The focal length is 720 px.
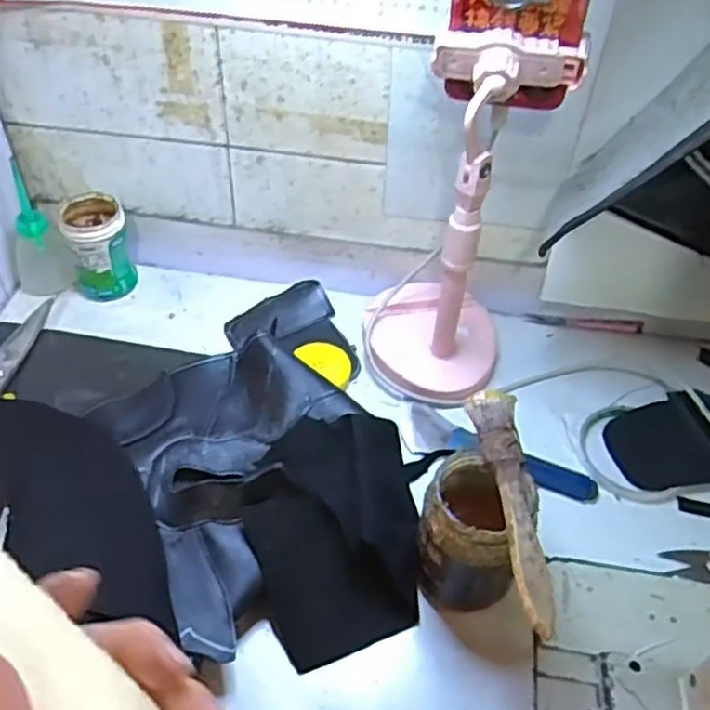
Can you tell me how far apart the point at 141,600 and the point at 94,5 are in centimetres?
42.1

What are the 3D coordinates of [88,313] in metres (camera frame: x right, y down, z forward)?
(-0.234, -0.036, 0.636)

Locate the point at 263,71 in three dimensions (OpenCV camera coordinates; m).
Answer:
(-0.069, -0.215, 0.550)

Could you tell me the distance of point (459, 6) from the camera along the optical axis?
42.1 cm

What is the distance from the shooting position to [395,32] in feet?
1.679

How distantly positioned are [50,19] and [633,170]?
0.439 metres

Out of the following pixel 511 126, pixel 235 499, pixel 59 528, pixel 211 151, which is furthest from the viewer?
pixel 211 151

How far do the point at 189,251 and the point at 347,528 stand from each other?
13.36 inches

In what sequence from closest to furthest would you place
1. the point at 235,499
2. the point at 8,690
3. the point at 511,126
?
the point at 8,690
the point at 235,499
the point at 511,126

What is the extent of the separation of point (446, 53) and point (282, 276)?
28.3 centimetres

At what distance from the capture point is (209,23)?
53.4cm

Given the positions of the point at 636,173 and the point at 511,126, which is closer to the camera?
the point at 636,173

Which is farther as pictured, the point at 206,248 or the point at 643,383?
the point at 206,248

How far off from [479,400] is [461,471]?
0.159 ft

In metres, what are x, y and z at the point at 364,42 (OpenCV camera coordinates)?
(0.007, -0.225, 0.522)

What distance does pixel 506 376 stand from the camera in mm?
598

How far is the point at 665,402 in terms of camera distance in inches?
22.44

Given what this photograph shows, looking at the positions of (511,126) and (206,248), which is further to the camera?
(206,248)

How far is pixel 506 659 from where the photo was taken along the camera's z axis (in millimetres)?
439

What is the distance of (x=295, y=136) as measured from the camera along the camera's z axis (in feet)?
1.915

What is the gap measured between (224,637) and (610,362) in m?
0.378

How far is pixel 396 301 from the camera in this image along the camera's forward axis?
62.8 centimetres

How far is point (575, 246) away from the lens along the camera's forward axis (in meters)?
0.607
